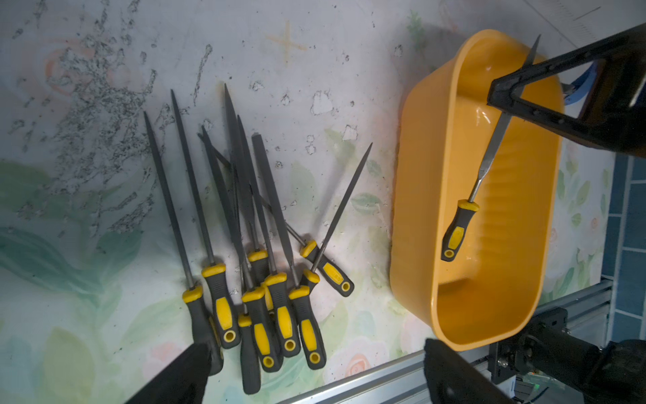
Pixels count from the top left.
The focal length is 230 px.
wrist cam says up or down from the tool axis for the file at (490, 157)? Up
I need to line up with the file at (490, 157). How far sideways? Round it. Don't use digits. Right by fifteen centimetres
